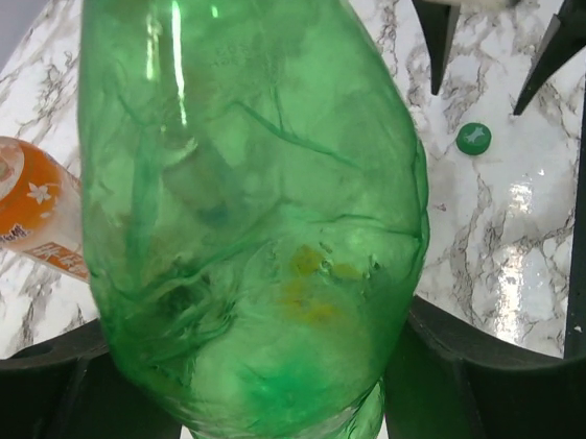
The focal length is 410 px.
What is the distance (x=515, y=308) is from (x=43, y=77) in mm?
611

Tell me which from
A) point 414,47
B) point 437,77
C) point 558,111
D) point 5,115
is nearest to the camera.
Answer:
point 437,77

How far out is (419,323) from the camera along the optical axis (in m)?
0.093

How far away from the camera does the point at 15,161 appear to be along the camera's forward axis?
0.798 feet

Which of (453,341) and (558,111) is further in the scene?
(558,111)

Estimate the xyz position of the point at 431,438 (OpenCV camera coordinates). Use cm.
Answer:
(2.7, 4.3, 7.8)

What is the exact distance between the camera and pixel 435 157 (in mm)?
386

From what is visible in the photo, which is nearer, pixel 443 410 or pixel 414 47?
pixel 443 410

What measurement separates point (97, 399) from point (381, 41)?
0.468m

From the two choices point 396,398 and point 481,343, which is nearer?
point 481,343

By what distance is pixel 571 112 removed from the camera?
378 mm

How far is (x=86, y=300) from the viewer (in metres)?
0.400

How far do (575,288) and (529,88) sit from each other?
17.3 cm

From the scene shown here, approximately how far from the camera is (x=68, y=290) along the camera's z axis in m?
0.408

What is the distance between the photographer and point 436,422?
7.5cm

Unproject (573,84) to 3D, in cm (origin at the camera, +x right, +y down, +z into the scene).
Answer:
(27.3, -13.1, 38.8)

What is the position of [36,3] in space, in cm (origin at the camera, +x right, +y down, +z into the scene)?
(-37.5, -31.6, 60.4)

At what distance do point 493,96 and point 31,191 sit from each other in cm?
40.1

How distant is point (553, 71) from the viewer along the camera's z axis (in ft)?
0.778

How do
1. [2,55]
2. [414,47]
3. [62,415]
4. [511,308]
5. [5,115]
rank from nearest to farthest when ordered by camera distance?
[62,415], [511,308], [414,47], [5,115], [2,55]

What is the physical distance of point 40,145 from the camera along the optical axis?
1.627 feet

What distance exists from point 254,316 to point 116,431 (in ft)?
0.131
